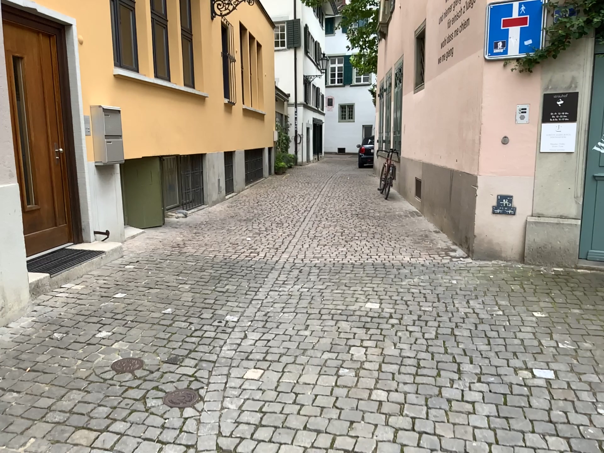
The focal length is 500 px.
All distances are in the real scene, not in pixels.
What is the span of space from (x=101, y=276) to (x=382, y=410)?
324 centimetres

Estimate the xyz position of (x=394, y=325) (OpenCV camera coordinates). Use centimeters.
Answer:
(71, 73, 370)

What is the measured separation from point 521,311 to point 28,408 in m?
3.37

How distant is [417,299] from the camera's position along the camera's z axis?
13.9ft

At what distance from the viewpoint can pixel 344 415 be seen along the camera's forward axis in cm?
255

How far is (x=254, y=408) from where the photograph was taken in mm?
2639

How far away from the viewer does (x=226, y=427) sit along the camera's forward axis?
2477 millimetres

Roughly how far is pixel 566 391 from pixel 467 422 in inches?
26.6

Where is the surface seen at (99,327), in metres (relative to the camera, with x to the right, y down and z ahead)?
(-1.42, 0.73, 3.62)

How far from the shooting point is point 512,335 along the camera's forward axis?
344cm

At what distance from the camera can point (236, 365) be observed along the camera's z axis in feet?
10.2

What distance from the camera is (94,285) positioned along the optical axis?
178 inches

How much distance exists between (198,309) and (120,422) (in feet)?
5.38

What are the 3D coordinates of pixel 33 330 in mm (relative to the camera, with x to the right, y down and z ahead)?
(-1837, 721, 3498)

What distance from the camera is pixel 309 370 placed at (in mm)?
3039

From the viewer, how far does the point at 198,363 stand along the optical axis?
315 cm

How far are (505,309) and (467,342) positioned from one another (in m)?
0.77
